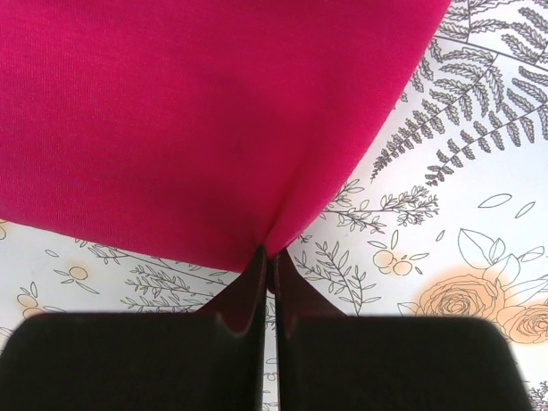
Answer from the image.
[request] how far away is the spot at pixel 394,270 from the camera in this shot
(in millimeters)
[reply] 156 mm
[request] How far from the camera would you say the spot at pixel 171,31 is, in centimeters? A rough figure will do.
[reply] 11 cm
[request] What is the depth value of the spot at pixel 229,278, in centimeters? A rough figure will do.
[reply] 16 cm
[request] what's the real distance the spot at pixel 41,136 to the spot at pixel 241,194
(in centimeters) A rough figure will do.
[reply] 7 cm
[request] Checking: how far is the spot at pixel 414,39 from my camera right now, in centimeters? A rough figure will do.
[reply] 11 cm
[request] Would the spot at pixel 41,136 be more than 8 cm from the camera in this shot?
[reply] yes
